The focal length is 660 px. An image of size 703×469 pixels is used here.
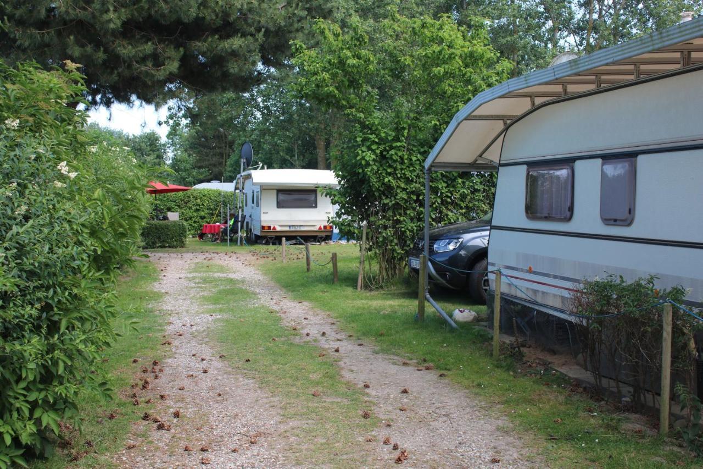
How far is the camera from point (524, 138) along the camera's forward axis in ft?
25.0

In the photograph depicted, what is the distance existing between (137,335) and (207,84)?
7.27 metres

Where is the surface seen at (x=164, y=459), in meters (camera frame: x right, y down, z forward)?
(-1.25, 1.50, 4.39)

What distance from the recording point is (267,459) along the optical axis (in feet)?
14.5

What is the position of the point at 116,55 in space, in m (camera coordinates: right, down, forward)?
(-4.40, -3.35, 12.31)

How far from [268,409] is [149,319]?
4659 millimetres

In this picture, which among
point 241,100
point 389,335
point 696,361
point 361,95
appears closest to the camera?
point 696,361

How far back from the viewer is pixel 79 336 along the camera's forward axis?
391cm

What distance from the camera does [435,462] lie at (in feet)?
14.3

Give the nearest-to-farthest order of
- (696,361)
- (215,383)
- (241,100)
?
1. (696,361)
2. (215,383)
3. (241,100)

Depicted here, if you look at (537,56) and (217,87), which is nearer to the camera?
(217,87)

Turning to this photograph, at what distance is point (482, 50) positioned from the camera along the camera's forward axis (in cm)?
1221

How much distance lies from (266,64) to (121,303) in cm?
687

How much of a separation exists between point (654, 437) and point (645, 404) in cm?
56

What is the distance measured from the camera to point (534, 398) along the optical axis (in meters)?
5.62

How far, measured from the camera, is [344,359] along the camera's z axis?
7211mm

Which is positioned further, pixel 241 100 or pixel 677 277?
pixel 241 100

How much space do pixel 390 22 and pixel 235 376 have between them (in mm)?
8690

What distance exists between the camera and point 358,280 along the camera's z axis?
40.0 feet

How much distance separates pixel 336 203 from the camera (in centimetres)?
1193

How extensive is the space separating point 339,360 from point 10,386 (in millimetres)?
3957

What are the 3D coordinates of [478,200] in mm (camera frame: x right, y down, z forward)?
(2349, -629, 12141)
